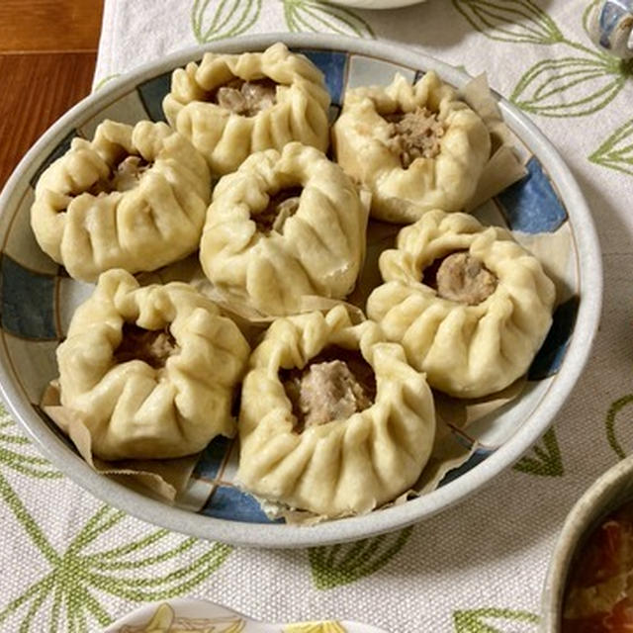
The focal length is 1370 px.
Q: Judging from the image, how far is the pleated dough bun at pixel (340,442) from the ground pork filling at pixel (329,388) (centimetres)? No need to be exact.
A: 2 cm
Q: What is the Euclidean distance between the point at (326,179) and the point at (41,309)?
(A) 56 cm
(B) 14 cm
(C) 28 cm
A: B
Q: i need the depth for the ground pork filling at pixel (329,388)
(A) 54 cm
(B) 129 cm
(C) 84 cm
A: A
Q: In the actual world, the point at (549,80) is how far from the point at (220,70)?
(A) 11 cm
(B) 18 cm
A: B
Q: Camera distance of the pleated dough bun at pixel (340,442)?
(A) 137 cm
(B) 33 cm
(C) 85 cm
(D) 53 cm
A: D
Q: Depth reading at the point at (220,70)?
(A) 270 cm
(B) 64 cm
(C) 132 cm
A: B
